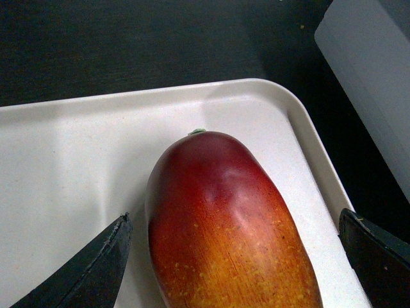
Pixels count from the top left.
Looking through the camera, the mango at (224, 218) is about 4 inches away.
